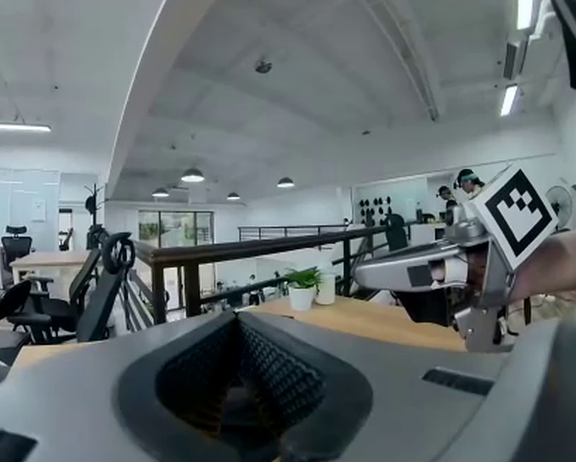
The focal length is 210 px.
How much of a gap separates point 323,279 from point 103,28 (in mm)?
3760

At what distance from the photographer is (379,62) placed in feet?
9.992

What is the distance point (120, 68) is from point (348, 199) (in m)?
6.520

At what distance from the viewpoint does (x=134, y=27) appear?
61.19 inches

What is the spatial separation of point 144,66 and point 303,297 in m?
1.676

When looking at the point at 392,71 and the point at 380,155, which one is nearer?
the point at 392,71

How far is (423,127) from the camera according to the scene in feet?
17.577

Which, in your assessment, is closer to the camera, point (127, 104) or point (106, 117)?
point (127, 104)

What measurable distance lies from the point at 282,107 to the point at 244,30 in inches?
91.75

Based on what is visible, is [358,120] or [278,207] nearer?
[358,120]

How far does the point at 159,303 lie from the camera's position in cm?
75.5

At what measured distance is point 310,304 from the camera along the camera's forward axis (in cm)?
89.6

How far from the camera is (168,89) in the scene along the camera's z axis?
3013 millimetres

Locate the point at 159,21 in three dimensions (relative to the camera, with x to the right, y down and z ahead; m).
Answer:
(-0.609, -1.083, 0.653)

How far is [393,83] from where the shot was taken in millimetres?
3667

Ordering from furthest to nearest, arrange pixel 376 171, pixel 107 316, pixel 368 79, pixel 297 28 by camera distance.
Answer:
pixel 376 171 > pixel 368 79 > pixel 297 28 > pixel 107 316

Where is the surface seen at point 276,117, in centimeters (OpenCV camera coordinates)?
(-20.1, -280.1, 482.5)

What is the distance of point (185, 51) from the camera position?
7.413ft

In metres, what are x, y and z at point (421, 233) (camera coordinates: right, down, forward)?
(1.678, 0.053, 2.557)

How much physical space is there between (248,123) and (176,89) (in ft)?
6.932

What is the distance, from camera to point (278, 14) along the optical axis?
1.949m

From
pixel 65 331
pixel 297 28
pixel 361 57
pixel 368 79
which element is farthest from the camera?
pixel 368 79

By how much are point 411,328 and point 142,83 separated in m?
2.093
